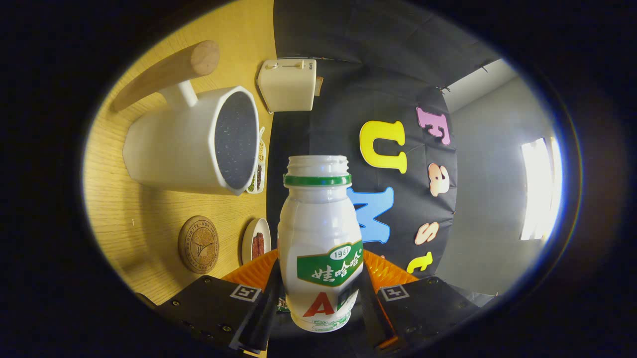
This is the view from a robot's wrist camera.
Has the bottle at [318, 239] got more than 0.2 metres of space between it and the camera? Return a boolean.
Answer: false
Give the depth of the small white plate at [257, 240] relative to the camera. Give it in m.
Answer: 0.332 metres
If I'm looking through this camera, how far away is the surface at [207, 199], in m?
Answer: 0.178 metres
What distance is the cream toaster at [287, 84] from the camera at, in m?
Answer: 0.370 metres
Is the white cup at [194, 144] nearer to the point the photo was taken from than the round cork coaster at [198, 243]? Return a boolean.
Answer: true
